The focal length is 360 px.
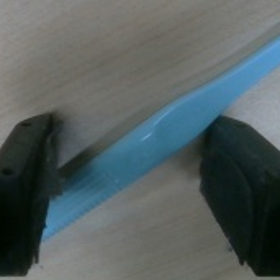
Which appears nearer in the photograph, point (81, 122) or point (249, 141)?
point (249, 141)

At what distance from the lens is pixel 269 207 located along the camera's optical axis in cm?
7.0

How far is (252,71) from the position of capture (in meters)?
0.11

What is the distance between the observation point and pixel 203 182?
0.322 ft

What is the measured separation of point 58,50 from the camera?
10.0cm

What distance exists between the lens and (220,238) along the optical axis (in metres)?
0.14

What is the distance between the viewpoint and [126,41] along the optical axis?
101 mm

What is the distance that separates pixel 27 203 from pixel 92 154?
4.5cm

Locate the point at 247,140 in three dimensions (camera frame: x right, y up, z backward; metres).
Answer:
(0.024, 0.000, -0.084)

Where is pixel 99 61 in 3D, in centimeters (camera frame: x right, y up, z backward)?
(-1.2, 2.3, -10.3)

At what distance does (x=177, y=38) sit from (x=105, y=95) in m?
0.03

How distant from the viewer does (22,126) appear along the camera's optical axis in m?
0.09

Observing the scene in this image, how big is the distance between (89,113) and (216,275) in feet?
0.27

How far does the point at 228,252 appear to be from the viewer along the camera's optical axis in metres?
0.14

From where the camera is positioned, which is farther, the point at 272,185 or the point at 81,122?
the point at 81,122

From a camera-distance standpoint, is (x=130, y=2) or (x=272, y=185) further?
(x=130, y=2)

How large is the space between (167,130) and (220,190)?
2.8 cm

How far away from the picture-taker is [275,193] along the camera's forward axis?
7.0cm

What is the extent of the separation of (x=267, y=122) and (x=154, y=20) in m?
0.05

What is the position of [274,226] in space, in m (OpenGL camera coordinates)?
(0.025, -0.016, -0.072)

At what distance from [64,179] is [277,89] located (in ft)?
0.23
